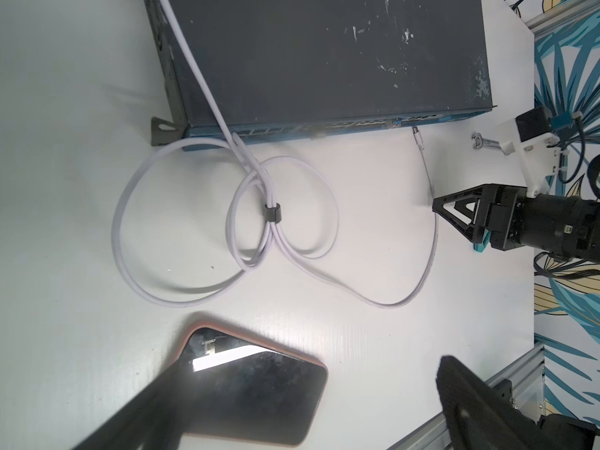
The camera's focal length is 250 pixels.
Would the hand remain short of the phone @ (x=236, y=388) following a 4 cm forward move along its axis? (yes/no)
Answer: yes
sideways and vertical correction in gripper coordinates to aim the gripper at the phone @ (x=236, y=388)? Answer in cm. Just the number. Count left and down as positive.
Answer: (6.6, 12.4)
